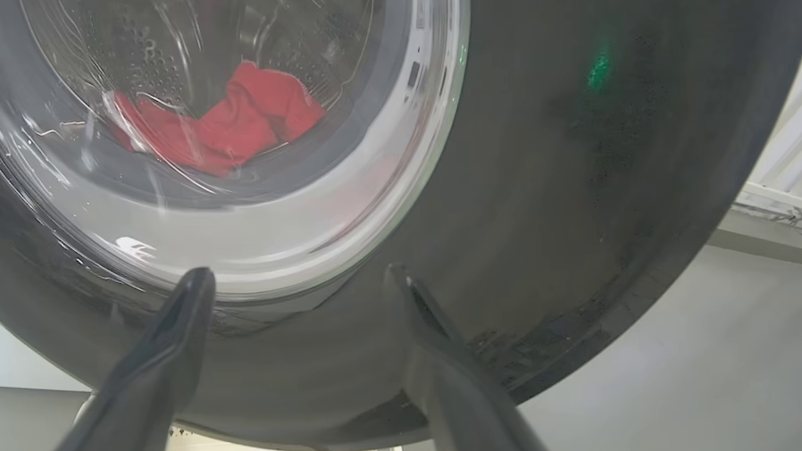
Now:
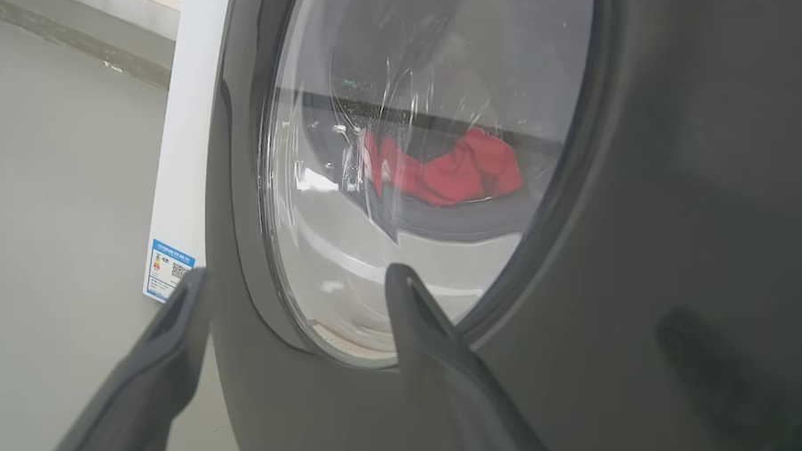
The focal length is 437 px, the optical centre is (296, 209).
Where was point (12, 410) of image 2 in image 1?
out of view
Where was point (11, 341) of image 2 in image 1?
out of view
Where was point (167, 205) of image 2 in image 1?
out of view
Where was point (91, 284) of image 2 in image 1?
out of view
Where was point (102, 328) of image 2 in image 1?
out of view
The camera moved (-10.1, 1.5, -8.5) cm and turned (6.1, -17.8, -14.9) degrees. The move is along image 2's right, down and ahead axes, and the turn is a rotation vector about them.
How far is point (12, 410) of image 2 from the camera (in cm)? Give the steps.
Same point in image 1: out of view, so can't triangulate
Depth ≈ 48.4 cm
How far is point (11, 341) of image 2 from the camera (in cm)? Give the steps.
Same point in image 1: out of view, so can't triangulate
Depth ≈ 55.1 cm
